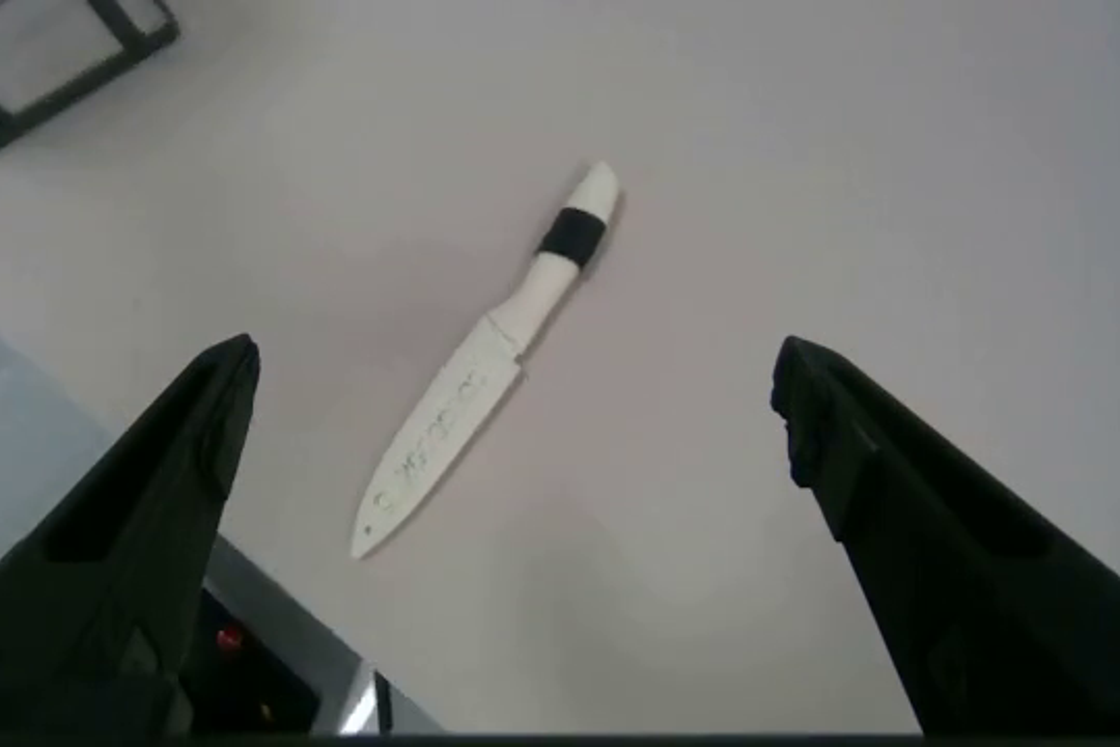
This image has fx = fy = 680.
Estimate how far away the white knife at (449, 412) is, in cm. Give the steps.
Physical size ≈ 18.9 cm
Endpoints: (351, 545), (617, 188)
Size in pixels = √((617 − 351)² + (545 − 188)²) = 445 px
Depth = focal length × physical size ÷ size in pixels = 680 × 18.9 ÷ 445 = 28.9 cm
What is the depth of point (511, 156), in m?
0.312
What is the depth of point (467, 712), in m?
0.252
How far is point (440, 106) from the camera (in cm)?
32.1
